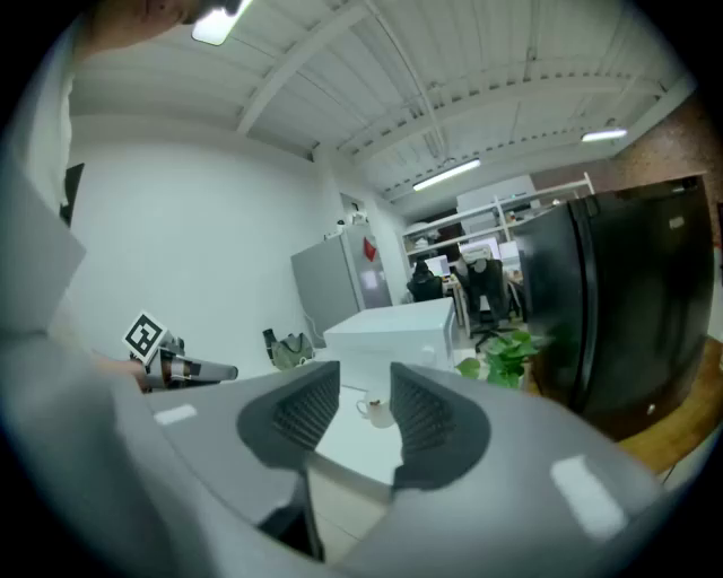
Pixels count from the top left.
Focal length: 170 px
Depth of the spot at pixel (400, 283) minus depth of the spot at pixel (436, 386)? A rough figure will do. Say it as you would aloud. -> two hundred ninety-six centimetres
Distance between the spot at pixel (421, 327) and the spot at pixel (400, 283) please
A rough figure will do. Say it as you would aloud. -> two hundred sixty-six centimetres
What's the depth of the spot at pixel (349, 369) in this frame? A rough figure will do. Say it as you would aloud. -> sixty centimetres
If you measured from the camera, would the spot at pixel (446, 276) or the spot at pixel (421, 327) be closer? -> the spot at pixel (421, 327)
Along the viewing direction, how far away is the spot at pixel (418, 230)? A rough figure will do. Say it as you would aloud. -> three hundred forty-eight centimetres
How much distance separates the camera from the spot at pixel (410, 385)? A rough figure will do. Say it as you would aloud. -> nine centimetres
